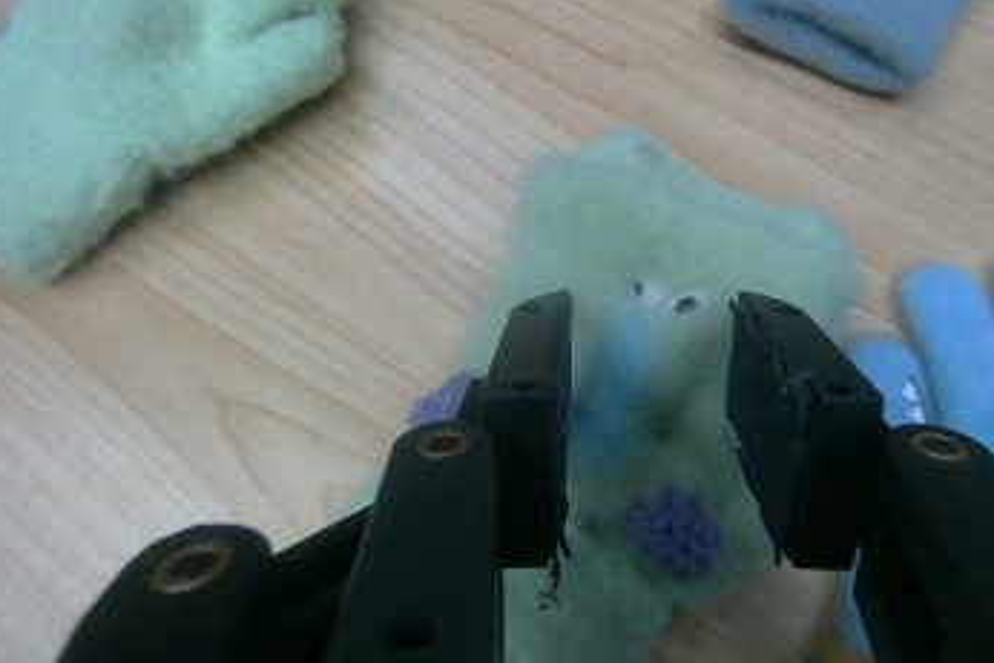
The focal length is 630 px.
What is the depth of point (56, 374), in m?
0.131
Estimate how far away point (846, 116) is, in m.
0.165
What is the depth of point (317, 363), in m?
0.134
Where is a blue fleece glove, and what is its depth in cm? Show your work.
Position in the image: (860, 24)
Opposite edges: (742, 34), (949, 34)
Size in the image = 949 - 742 = 207 px
True size ~ 5.1 cm
Distance from the camera = focal length * true size / size in the image = 630 * 5.1 / 207 = 15.5 cm
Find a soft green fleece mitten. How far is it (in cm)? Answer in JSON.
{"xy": [145, 64], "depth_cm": 13.9}
